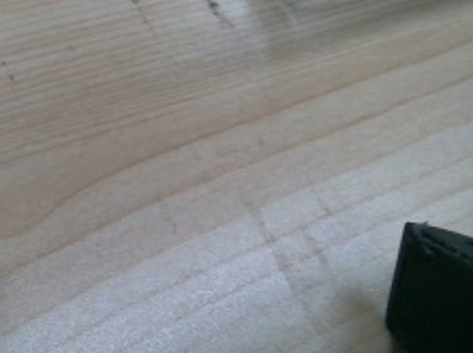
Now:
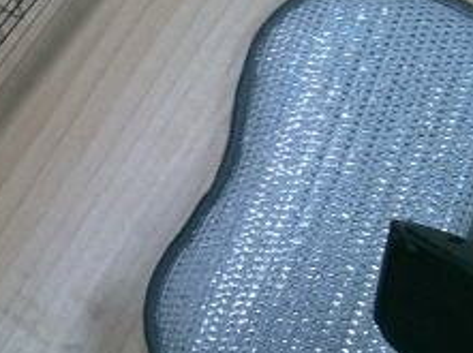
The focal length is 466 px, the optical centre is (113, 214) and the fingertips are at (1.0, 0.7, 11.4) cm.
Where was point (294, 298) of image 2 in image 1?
out of view
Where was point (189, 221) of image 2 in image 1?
out of view
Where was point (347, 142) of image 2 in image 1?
out of view
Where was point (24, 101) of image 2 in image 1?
[407, 20]
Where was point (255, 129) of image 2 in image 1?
out of view
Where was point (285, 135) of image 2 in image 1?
out of view
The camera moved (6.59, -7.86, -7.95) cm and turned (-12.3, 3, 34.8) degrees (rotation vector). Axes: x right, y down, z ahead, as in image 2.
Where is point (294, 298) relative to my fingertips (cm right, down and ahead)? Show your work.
Same point in image 1: out of view, so can't triangulate
Estimated depth ≈ 16.6 cm
Right of the camera = (x - centre x) · depth / focal length = (294 - 113) · 16.6 / 466 = 6.4 cm
Down from the camera = (y - centre y) · depth / focal length = (298 - 214) · 16.6 / 466 = 3.0 cm
Offset = (right, down, depth) - fingertips = (6.4, 3.0, 16.6) - (1.0, 0.7, 11.4) = (5.4, 2.3, 5.2) cm
Is that point where the fingertips would close? no
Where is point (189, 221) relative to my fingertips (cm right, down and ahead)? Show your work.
Same point in image 1: out of view, so can't triangulate
Estimated depth ≈ 18.0 cm
Right of the camera = (x - centre x) · depth / focal length = (189 - 113) · 18.0 / 466 = 2.9 cm
Down from the camera = (y - centre y) · depth / focal length = (221 - 214) · 18.0 / 466 = 0.3 cm
Offset = (right, down, depth) - fingertips = (2.9, 0.3, 18.0) - (1.0, 0.7, 11.4) = (1.9, -0.4, 6.6) cm
Is that point where the fingertips would close? no
